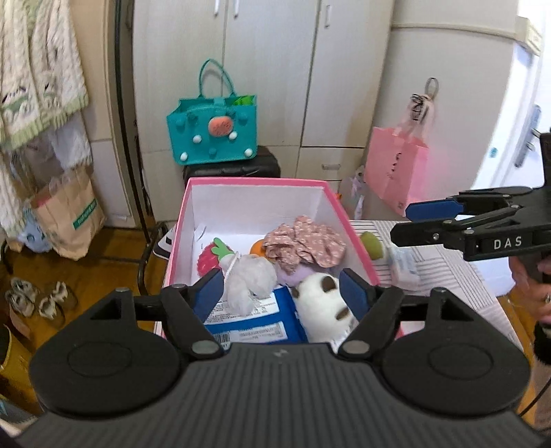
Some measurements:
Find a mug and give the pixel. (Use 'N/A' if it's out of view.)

N/A

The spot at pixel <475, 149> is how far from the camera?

0.572 metres

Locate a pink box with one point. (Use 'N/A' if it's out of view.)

<257, 182>

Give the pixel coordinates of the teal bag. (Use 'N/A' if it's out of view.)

<214, 134>

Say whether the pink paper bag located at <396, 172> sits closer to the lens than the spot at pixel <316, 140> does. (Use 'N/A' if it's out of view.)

yes

